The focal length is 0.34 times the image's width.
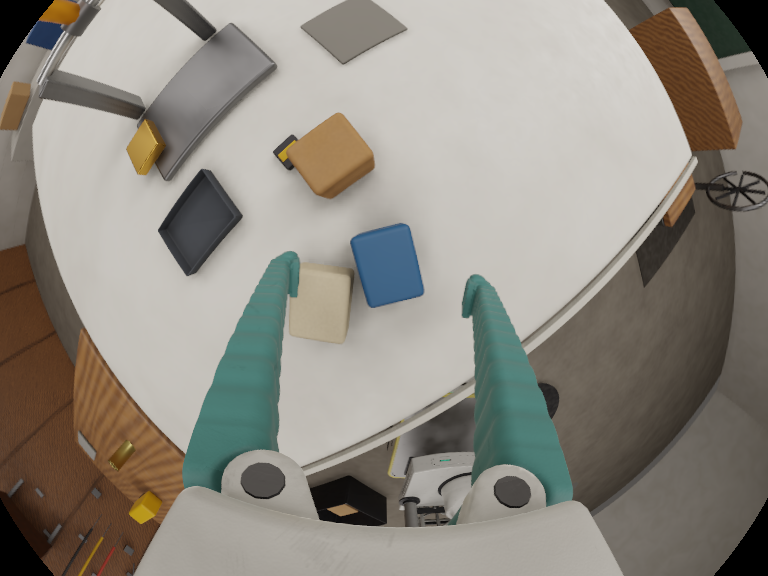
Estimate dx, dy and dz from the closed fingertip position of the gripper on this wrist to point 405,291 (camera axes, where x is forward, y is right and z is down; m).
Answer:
(0.042, 0.030, 0.012)

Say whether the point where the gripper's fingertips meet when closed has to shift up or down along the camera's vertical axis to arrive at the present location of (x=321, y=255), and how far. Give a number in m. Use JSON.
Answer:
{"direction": "up", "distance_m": 0.045}

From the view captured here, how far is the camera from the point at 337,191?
35.4 centimetres

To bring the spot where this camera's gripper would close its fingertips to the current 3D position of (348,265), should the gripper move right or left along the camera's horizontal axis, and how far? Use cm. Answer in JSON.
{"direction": "left", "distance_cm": 5.5}

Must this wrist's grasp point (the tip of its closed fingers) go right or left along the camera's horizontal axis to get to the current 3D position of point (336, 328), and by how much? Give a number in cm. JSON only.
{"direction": "left", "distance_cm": 6.8}

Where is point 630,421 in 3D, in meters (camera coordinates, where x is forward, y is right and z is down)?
(1.595, 2.518, 1.364)

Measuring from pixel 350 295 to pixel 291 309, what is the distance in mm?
91

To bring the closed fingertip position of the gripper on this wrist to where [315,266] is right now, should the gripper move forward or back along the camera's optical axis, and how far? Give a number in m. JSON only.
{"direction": "forward", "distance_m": 0.084}

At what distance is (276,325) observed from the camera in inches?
4.83

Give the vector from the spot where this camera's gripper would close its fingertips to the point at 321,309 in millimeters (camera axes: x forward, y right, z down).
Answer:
(70, -88, 38)

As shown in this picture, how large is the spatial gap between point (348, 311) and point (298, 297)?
0.253 feet

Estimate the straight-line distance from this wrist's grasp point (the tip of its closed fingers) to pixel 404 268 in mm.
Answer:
47

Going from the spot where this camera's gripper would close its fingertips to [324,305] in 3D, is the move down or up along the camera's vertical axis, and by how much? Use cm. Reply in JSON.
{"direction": "down", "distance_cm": 3.2}

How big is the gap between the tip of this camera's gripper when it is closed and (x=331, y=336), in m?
0.137

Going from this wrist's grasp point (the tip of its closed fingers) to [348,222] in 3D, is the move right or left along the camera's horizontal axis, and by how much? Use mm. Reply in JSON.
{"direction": "left", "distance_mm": 53}

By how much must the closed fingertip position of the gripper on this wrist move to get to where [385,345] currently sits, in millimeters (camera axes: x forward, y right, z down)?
(151, 4, 108)

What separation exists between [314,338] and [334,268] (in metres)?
0.110

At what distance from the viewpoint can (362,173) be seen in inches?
13.67

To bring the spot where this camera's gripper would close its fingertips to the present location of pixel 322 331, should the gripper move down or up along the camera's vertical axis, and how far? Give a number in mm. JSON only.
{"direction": "down", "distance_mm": 72}

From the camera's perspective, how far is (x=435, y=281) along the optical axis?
424mm
